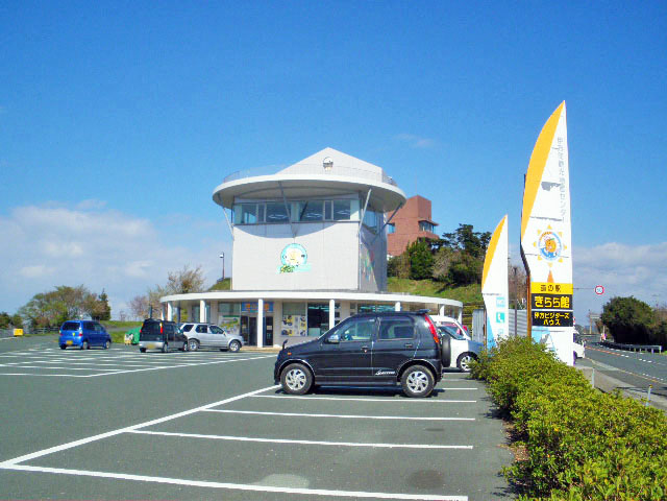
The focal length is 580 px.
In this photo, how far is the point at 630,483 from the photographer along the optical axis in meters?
3.47

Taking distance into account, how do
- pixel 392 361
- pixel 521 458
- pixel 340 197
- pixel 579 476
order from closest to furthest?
pixel 579 476
pixel 521 458
pixel 392 361
pixel 340 197

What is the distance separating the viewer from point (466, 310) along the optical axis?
204 feet

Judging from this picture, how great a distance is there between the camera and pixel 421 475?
6.27 metres

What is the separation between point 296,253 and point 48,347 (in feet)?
59.1

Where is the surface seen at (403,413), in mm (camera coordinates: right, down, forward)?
(1245, 2887, 10328)

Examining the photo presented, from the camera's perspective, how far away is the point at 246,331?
140 ft

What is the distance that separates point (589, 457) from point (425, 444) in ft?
13.0

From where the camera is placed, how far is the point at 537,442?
5.07 metres

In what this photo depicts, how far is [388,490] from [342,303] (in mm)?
35421

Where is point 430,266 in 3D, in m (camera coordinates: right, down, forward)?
(13.16, 2.18, 78.81)

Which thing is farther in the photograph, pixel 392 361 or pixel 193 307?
pixel 193 307

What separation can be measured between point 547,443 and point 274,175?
3669cm

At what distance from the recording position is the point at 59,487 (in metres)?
5.76

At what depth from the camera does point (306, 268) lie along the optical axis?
43.0 metres

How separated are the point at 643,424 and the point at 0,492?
5839 mm

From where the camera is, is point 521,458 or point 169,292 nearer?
point 521,458

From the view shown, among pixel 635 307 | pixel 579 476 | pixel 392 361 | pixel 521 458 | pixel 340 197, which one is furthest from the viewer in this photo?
pixel 635 307

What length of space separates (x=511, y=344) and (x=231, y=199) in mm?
35547

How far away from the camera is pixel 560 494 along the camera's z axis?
144 inches

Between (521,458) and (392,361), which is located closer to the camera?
(521,458)

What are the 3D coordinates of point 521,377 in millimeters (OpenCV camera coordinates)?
(2834, 1907, 8789)

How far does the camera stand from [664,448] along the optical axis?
13.9ft
